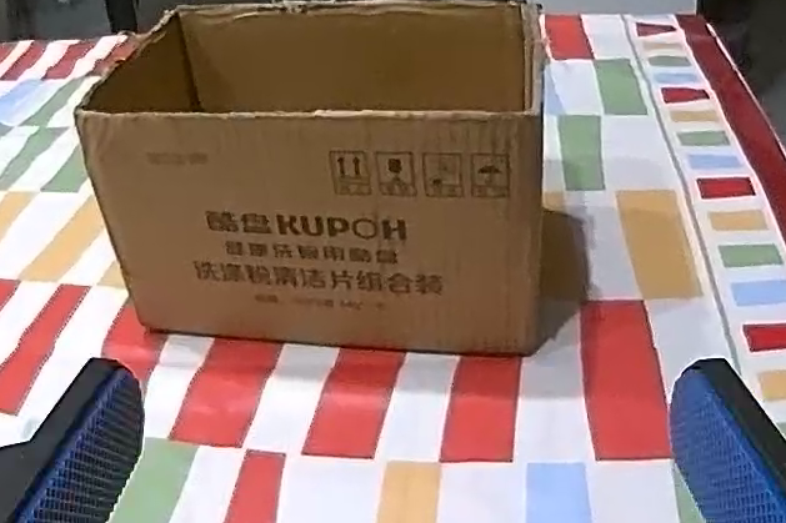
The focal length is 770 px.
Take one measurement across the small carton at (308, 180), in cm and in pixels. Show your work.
Real size ≈ 20.3 cm
Edge pixels: (307, 341), (310, 4)
Size in the image = √((310 − 307)² + (341 − 4)²) = 337 px
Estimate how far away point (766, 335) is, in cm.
39.2
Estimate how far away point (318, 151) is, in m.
0.346
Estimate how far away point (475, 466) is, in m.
0.345
